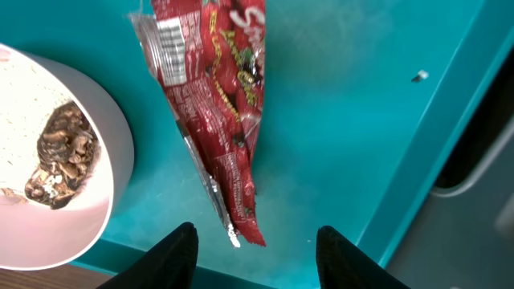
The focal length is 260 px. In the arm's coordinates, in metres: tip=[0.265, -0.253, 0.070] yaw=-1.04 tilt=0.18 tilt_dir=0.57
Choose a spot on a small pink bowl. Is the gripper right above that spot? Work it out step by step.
Small pink bowl: at (49, 236)
Going straight down, the gripper lands at: (256, 189)
Offset right in the image ≈ -0.124 m
Offset up in the image ≈ -0.037 m
Image right, in the arm's axes = (cos(yaw), sin(yaw)) = (cos(-1.04), sin(-1.04)) = (0.506, -0.862)
Image up, in the arm's axes = (-sin(yaw), cos(yaw)) = (0.862, 0.506)
Move = offset right · image right + offset up · image up = -0.124 · (0.506, -0.862) + (-0.037) · (0.862, 0.506) = (-0.095, 0.088) m
Goal = tip + move = (0.265, -0.253) + (-0.095, 0.088) = (0.170, -0.165) m
Length of the move = √((-0.095)² + 0.088²) = 0.129 m
Lined up (within 0.02 m)? 0.129 ≥ 0.02, so no
